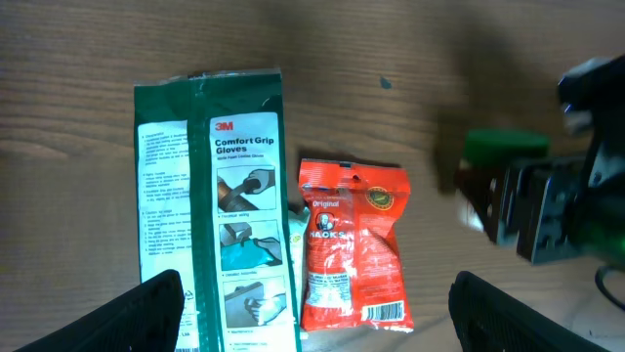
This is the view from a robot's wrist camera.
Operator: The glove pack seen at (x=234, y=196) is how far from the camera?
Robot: 27.0 cm.
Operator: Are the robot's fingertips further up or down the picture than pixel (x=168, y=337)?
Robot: Up.
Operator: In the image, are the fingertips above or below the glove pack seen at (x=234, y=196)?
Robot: Below.
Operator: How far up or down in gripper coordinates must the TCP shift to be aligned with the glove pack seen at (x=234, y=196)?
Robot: Down by 6.1 cm.
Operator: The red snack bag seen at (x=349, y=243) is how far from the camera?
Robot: 29.2 cm.
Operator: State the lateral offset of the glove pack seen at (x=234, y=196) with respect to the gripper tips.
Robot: Left by 6.8 cm.
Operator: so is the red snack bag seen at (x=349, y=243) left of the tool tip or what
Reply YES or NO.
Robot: NO.
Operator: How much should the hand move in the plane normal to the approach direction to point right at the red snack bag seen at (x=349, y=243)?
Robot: Right by 3.2 cm, down by 11.2 cm.
